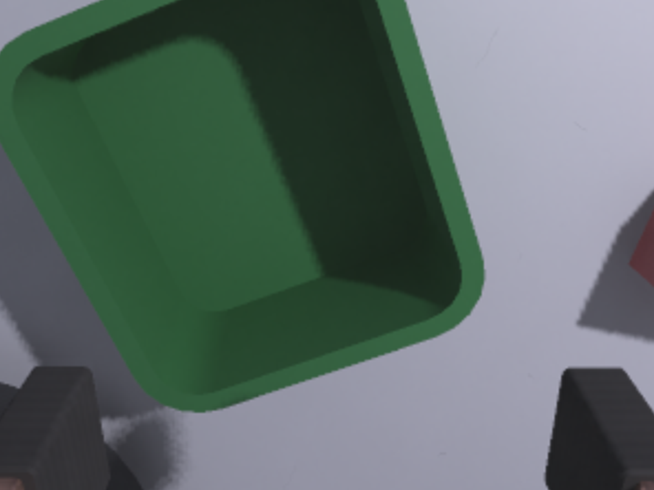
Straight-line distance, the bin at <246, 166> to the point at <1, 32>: 0.083m.
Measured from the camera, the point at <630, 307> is 0.247m away.
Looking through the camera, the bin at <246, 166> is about 0.216m away.
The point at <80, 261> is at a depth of 0.172m.
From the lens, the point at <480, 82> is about 0.213m away.
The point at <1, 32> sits 0.199m from the camera.
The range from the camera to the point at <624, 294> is 0.245m.
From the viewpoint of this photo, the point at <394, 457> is 0.268m away.
